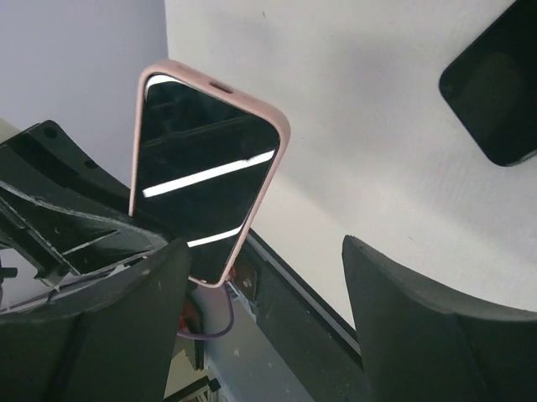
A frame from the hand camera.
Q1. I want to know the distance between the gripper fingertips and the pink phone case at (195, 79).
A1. Around 0.078 metres

